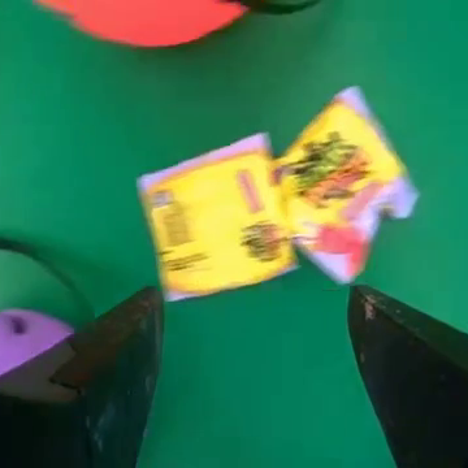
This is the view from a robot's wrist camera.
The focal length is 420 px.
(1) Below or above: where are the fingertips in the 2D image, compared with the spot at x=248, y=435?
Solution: The fingertips appear above the spot at x=248, y=435 in the 2D image.
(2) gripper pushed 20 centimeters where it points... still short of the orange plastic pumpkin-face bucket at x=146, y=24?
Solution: Nope.
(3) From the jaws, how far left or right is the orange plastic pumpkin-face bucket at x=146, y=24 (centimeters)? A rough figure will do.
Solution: Probably 5 centimeters left.
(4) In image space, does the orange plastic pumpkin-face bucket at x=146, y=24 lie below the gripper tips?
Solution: Nope.
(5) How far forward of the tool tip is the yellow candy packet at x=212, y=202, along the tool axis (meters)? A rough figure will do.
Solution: Roughly 0.13 meters.
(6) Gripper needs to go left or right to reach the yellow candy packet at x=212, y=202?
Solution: Left, as far as I can tell.
